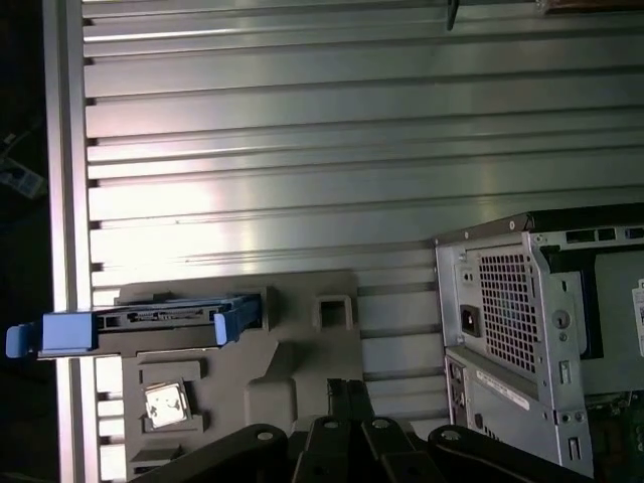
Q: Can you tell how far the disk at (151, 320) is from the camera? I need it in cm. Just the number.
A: 21.5
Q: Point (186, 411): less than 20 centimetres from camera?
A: Nope
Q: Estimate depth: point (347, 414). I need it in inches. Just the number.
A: 5.1
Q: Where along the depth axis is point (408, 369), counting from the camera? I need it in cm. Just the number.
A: 37.1
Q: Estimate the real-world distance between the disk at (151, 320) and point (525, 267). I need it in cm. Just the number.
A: 20.5
